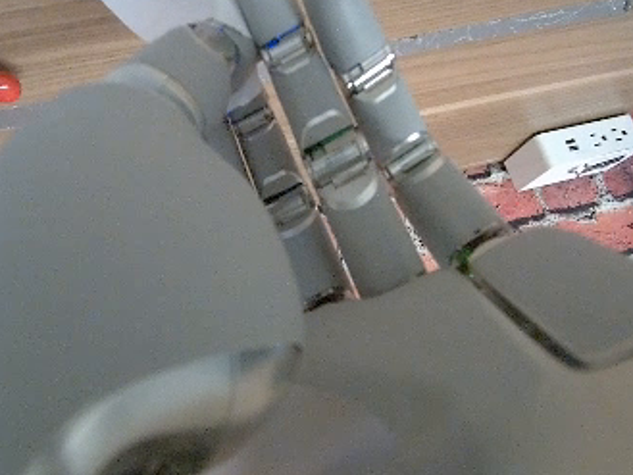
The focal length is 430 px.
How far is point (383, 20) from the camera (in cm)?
28.1
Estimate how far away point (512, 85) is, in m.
0.41
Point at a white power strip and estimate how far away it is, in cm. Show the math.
Position in the image: (572, 152)
Edge pixels: (568, 128), (580, 175)
Span in the image = √((580 − 568)² + (175 − 128)²) = 49 px
Actual span ≈ 5.9 cm
Depth = focal length × actual span / span in the image = 430 × 5.9 / 49 = 51.8 cm
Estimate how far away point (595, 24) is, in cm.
35.2
